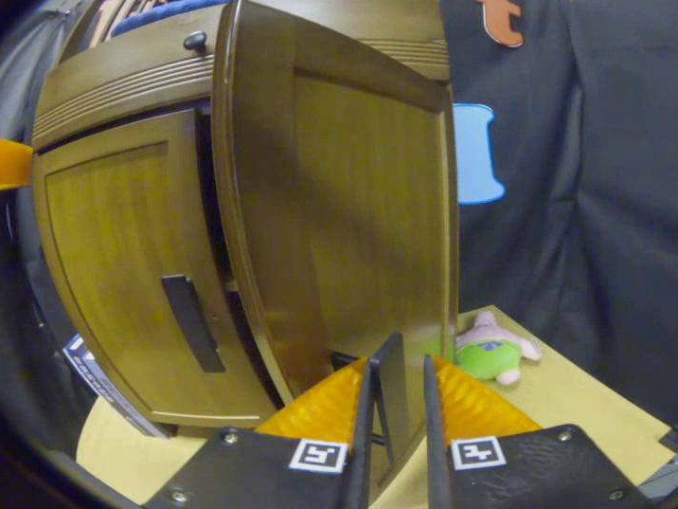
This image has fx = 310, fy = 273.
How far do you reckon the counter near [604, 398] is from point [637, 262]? They're about 519 mm apart.
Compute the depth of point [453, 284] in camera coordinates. About 344 mm from the camera.
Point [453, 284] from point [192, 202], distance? It comes to 308 mm.
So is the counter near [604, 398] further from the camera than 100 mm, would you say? yes
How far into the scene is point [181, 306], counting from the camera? Maybe 276 mm.
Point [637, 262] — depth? Roughly 543 mm from the viewpoint.
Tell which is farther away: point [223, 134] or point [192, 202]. Point [192, 202] is further away.
